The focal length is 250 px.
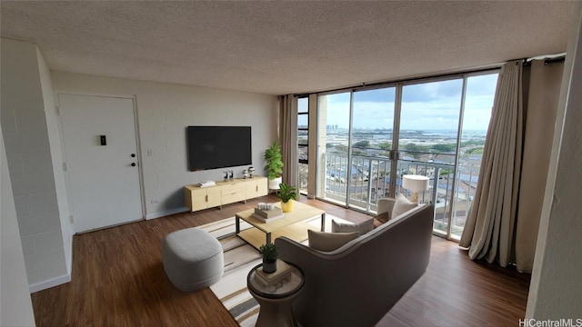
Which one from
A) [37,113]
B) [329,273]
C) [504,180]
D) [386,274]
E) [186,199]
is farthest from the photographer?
[186,199]

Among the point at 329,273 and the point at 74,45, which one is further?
the point at 74,45

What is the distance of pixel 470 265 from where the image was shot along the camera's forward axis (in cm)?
286

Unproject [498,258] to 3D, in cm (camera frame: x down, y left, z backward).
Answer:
(110, -241, -291)

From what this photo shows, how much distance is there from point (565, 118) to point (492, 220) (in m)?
3.22

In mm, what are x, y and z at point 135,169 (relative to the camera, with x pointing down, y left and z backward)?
(94, 2492, -4012)

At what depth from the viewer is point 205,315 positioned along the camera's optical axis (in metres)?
2.08

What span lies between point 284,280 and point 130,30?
2.17 metres

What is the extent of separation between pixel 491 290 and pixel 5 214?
11.2 feet

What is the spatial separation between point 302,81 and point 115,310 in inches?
138

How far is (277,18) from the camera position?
1.71m

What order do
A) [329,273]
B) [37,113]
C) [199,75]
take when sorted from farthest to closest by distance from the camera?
[199,75]
[37,113]
[329,273]

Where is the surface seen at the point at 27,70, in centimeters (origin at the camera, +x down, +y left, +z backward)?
(-82, 230, -220)

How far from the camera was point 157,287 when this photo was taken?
2418 mm

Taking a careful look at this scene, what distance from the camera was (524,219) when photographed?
2.72 m

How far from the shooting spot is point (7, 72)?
212 centimetres

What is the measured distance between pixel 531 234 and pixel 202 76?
445 centimetres

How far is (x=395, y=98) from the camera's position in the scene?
3912 millimetres

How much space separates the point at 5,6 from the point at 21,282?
180 cm

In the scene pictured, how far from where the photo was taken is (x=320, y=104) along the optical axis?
5.09 m

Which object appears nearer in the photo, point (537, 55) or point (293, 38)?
point (293, 38)

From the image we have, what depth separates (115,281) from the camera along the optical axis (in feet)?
8.24

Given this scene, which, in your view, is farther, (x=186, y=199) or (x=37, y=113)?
(x=186, y=199)
